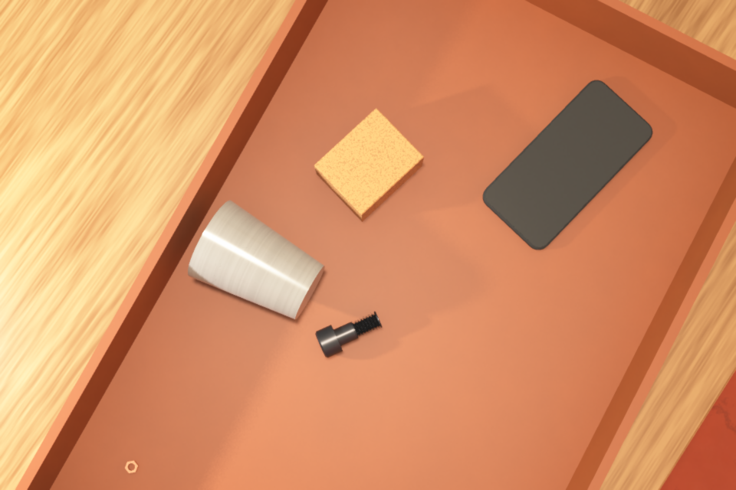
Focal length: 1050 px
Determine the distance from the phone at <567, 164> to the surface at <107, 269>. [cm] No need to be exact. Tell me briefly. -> Looks like 41 centimeters.
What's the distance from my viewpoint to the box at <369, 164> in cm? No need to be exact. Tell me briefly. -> 88 centimeters or so.
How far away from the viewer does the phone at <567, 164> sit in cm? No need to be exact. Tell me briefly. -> Depth: 91 centimeters.
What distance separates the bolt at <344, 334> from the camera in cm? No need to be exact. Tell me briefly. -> It's roughly 88 centimeters from the lens.
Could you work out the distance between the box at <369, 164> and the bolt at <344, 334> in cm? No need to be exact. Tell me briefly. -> It's about 14 centimeters.
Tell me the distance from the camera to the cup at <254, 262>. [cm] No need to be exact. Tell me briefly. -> 84 centimeters or so.
